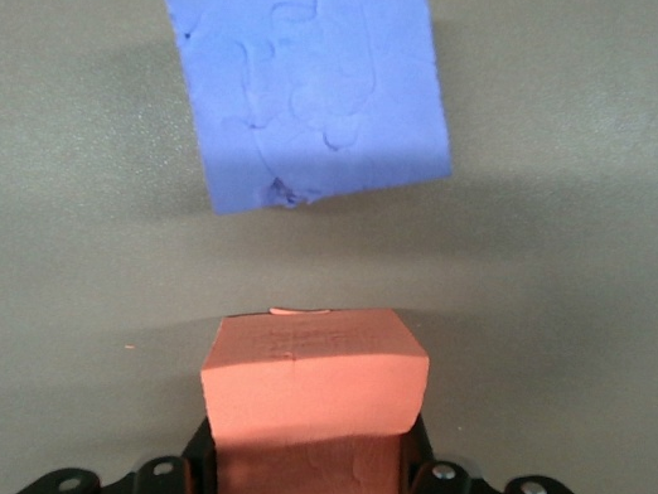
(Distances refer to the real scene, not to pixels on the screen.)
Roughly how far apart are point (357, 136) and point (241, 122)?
0.093ft

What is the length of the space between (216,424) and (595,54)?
18.2 cm

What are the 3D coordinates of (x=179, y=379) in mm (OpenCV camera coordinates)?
(-57, 51, 188)

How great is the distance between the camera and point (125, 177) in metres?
0.18

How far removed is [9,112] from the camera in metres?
0.17

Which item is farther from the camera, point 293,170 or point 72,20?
point 72,20

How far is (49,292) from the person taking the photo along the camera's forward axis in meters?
0.18

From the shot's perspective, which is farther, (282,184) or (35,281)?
(35,281)

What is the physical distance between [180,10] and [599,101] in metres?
0.15

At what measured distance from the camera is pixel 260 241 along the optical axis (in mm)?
183

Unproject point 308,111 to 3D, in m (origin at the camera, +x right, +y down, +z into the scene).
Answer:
(-0.005, -0.033, 0.120)

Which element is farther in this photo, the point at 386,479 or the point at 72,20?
the point at 72,20

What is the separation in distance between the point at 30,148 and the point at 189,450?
0.12 meters

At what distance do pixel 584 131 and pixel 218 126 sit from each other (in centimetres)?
14.0

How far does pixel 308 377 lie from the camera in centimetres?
12.8

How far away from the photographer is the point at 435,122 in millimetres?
122

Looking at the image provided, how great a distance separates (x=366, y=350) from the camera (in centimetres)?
13.3

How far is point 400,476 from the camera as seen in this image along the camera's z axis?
137mm

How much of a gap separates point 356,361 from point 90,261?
4.35 inches

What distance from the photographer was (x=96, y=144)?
0.17 metres

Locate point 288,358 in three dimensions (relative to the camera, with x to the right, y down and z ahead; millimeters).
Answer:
(-11, 30, 129)
